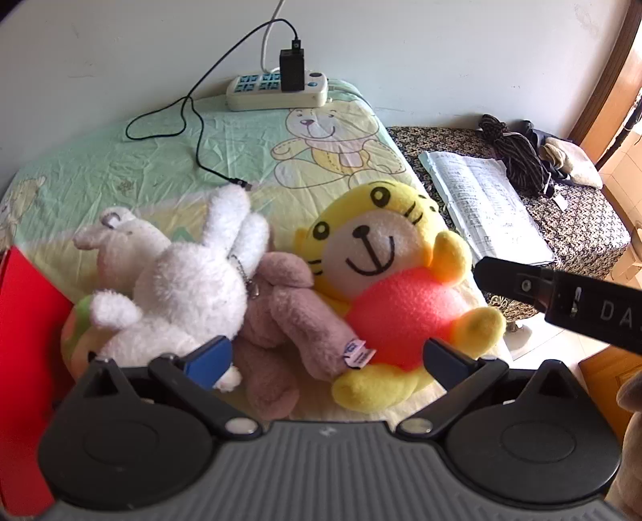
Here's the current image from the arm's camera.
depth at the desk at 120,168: 34.8 centimeters
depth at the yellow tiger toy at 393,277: 20.2 centimeters
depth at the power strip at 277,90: 41.3 centimeters
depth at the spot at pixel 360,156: 38.0 centimeters
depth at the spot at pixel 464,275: 20.0 centimeters
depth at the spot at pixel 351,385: 17.4 centimeters
